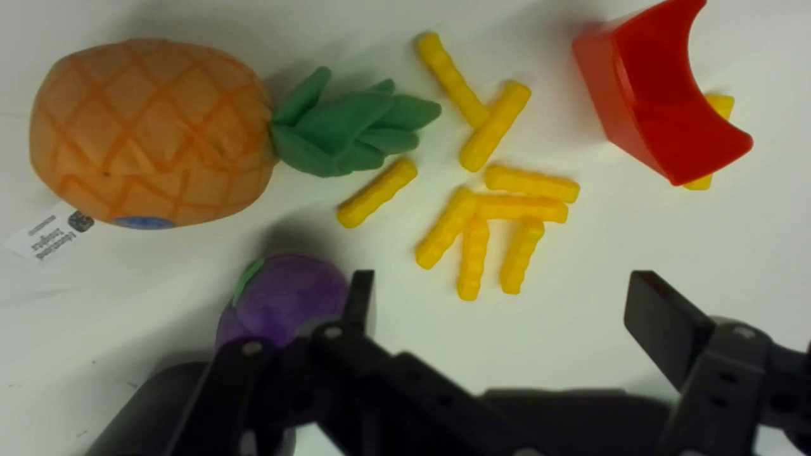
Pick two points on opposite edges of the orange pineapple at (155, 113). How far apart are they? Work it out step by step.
Real size ~ 7.6 cm
Edges: (148, 218), (160, 39)
Apparent size = sqrt((160 - 148)**2 + (218 - 39)**2) = 179 px
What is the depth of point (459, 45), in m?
0.24
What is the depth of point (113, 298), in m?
0.29
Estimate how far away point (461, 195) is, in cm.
26.6
